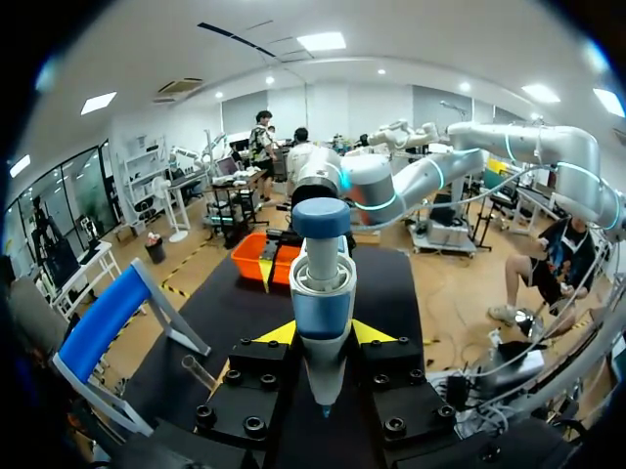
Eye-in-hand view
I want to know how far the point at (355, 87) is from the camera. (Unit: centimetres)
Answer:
389.2
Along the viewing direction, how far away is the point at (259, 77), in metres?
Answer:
3.105
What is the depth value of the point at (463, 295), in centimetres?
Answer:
148.3
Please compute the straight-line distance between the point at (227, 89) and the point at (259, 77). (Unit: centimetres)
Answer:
100.6
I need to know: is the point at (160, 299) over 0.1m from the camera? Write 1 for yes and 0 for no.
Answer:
1
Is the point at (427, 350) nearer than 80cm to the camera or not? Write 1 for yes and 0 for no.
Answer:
0
